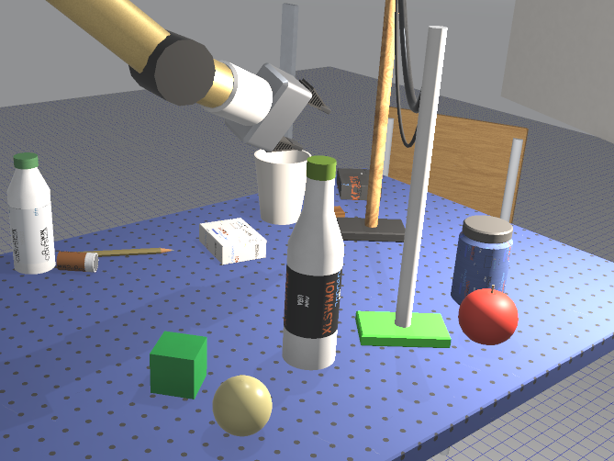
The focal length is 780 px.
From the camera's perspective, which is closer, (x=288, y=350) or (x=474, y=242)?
(x=288, y=350)

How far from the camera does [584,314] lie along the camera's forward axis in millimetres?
1014

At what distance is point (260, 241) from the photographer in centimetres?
110.0

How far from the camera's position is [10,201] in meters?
0.991

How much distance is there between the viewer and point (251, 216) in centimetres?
125.9

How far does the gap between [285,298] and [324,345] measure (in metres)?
0.066

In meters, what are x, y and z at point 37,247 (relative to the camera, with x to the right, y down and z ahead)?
(-0.355, 0.022, 1.013)

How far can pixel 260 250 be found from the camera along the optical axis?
110.6cm

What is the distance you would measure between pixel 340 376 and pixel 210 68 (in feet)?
1.158

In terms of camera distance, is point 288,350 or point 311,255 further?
point 288,350

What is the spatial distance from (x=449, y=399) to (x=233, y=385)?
0.787 feet

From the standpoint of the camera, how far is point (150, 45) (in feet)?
2.402

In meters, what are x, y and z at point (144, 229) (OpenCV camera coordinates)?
(-0.249, -0.002, 1.186)

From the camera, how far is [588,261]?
1.170 metres

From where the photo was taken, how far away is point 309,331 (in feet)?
2.739

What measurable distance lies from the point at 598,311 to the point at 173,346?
563mm
